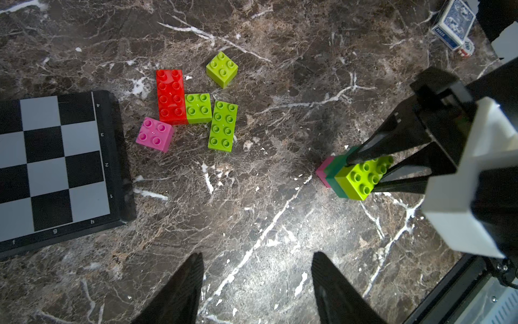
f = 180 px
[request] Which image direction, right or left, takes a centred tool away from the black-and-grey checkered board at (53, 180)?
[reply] right
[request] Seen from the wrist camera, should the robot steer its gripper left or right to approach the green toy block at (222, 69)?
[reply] left
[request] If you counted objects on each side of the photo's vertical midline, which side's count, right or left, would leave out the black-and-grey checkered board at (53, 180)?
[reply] right
